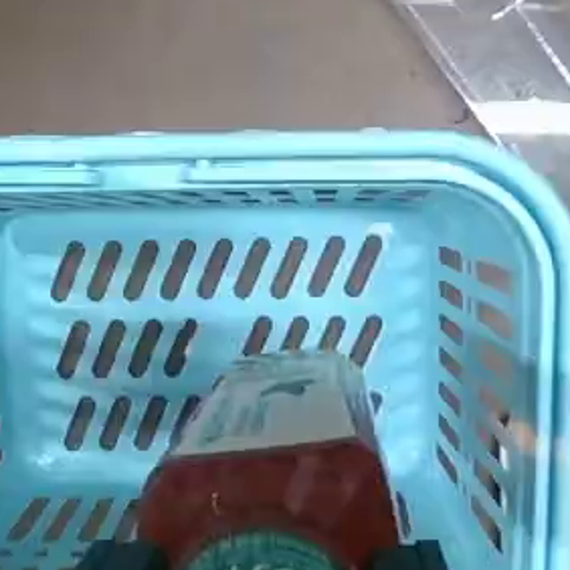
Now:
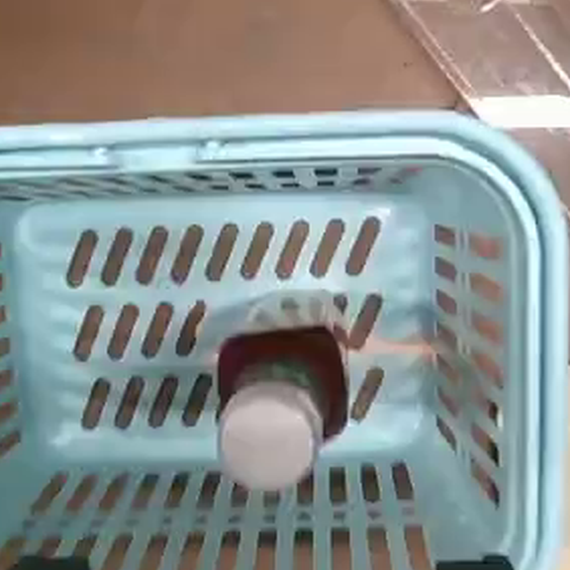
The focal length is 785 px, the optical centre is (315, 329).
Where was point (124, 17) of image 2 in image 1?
[116, 18]
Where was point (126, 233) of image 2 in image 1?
[114, 246]
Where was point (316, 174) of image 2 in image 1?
[315, 194]
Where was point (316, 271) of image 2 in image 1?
[313, 291]
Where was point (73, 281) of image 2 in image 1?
[58, 296]
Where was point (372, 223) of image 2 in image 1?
[374, 241]
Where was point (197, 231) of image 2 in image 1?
[189, 246]
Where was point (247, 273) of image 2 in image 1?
[241, 292]
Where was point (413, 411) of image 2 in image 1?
[412, 439]
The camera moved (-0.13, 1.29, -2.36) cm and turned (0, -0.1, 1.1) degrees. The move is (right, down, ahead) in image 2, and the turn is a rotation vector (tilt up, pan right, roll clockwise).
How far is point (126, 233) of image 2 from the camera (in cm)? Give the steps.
In image 1: (114, 246)
Lens distortion: small
Corrected for the turn = (114, 246) rotated by (0, 0.1, -1.1) degrees = (114, 250)
Shift in y = 250 - 233 = 17 px
Pixels from centre = 250 - 329 = -79 px
Depth = (focal length · move down - pixels from centre · move ahead) / shift = (785 · 1.29 - (-79) · (-2.36)) / 17 = (1012.65 - 186.44) / 17 = 826.21 / 17 = 48.6 cm
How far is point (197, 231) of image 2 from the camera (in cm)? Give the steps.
In image 1: (189, 246)
Lens distortion: small
Corrected for the turn = (189, 246) rotated by (0, 0.1, -1.1) degrees = (189, 248)
Shift in y = 248 - 231 = 17 px
Pixels from centre = 248 - 329 = -81 px
Depth = (focal length · move down - pixels from centre · move ahead) / shift = (785 · 1.29 - (-81) · (-2.36)) / 17 = (1012.65 - 191.16) / 17 = 821.49 / 17 = 48.3 cm
